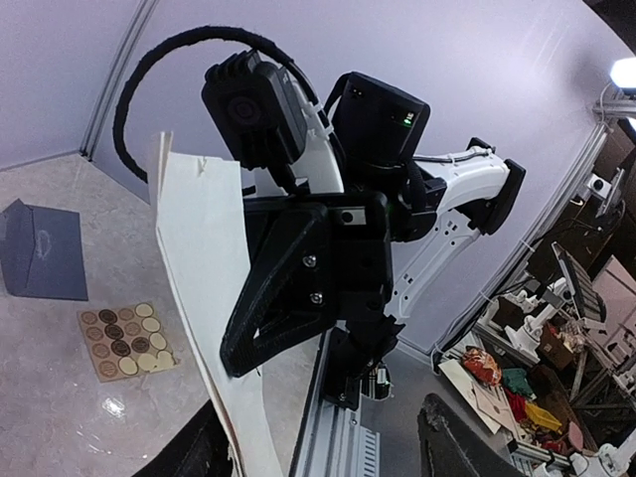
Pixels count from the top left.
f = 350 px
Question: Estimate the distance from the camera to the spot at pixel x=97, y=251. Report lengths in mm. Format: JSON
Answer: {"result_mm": 499}

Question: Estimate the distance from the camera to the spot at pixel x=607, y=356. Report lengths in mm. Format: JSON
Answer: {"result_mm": 2727}

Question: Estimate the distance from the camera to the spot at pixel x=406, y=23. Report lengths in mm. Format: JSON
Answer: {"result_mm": 593}

